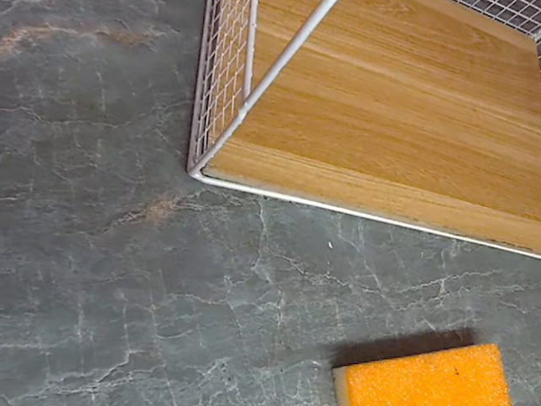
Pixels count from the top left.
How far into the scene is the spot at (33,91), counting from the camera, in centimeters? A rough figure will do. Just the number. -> 31
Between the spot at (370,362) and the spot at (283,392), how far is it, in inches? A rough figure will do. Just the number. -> 2
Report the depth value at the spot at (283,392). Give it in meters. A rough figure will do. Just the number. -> 0.31
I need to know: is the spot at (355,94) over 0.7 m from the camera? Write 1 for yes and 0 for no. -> 0
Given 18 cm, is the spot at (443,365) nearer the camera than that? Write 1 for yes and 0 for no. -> 0
